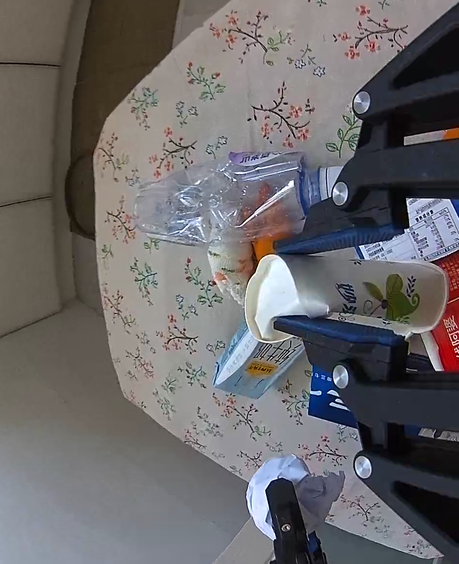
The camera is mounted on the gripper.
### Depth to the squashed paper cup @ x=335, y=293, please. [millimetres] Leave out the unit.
106

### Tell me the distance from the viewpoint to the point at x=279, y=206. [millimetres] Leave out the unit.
199

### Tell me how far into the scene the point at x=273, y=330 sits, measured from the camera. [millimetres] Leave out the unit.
121

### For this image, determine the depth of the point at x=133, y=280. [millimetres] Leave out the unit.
355

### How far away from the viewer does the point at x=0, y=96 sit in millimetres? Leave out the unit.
491

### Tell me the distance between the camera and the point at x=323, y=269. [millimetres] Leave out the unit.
109

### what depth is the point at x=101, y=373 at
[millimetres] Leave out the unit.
719

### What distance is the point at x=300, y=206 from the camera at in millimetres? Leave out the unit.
193

